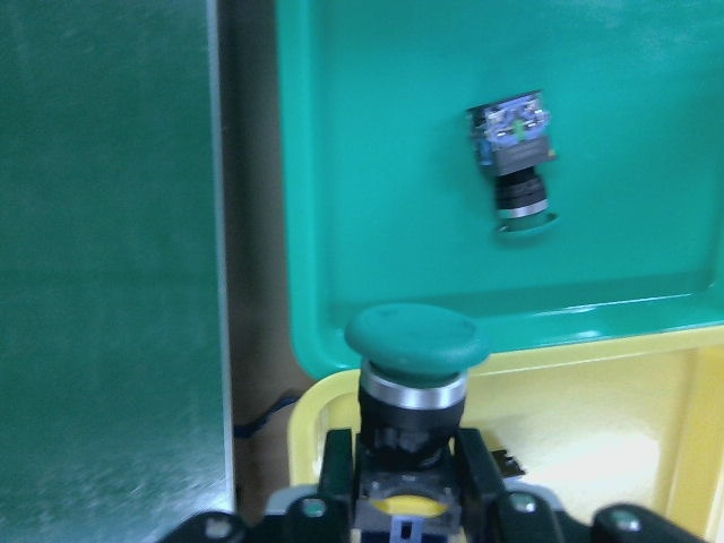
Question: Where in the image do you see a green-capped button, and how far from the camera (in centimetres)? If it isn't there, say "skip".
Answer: (x=415, y=338), 13cm

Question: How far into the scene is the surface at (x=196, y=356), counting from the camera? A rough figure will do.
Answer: It's roughly 23cm from the lens.

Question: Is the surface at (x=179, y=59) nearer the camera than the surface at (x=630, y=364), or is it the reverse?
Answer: The surface at (x=179, y=59) is closer.

